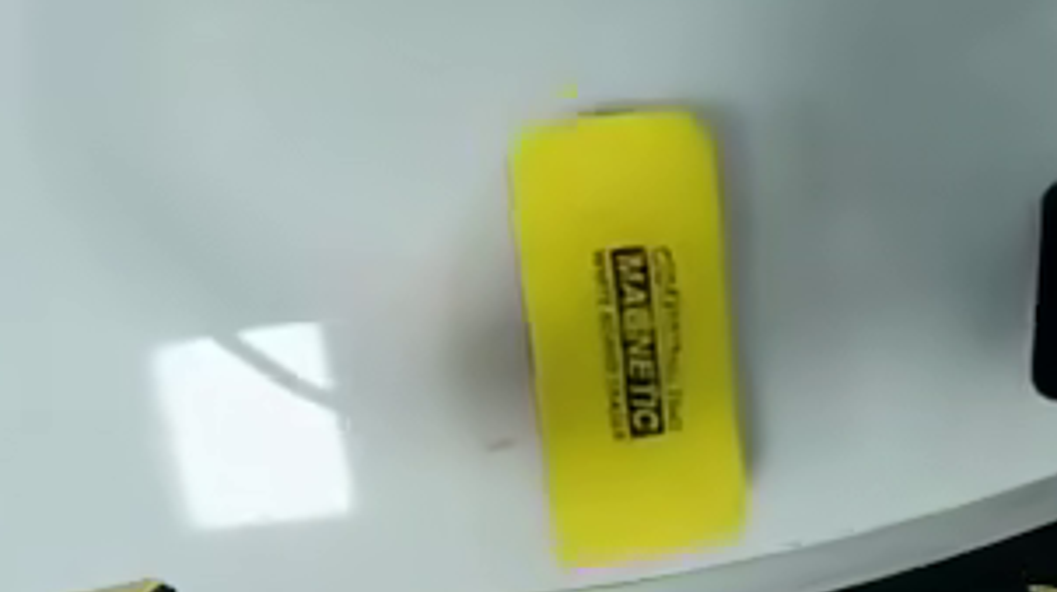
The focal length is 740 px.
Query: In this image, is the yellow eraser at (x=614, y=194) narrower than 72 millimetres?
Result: yep
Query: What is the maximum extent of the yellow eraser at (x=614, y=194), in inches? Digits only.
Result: 4.3
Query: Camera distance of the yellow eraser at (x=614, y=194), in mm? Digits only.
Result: 173
